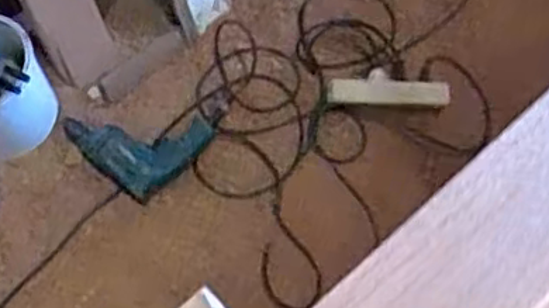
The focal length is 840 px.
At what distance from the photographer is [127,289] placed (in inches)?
53.29

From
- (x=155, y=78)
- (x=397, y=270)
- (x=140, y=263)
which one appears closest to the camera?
(x=397, y=270)

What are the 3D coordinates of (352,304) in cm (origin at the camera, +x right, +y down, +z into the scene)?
(5.0, 9.7, 56.2)

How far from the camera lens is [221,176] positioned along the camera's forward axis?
1450 millimetres

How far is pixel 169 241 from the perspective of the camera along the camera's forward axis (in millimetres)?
1388

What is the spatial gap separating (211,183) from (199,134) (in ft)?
0.303

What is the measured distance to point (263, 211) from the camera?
1438 mm

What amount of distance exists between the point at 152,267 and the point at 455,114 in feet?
1.971

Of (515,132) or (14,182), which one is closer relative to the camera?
(515,132)

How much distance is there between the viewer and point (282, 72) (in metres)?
1.534

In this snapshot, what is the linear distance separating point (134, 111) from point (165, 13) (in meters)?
0.197

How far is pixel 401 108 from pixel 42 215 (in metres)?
0.652

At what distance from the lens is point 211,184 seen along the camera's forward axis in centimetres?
144.1

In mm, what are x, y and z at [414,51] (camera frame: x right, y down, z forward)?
(252, -186, 1545)

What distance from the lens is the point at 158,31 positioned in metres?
1.523

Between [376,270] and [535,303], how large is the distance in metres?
0.111

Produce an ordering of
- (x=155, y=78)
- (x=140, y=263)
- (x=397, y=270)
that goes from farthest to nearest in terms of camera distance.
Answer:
(x=155, y=78), (x=140, y=263), (x=397, y=270)

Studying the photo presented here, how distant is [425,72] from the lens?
1542 mm

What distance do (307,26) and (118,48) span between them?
34.8cm

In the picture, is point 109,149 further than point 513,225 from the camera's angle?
Yes

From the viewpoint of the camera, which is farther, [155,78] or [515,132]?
[155,78]

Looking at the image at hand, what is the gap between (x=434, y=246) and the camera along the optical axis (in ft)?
1.943

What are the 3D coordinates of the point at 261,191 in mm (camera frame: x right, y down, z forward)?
(-23, 65, 1448)
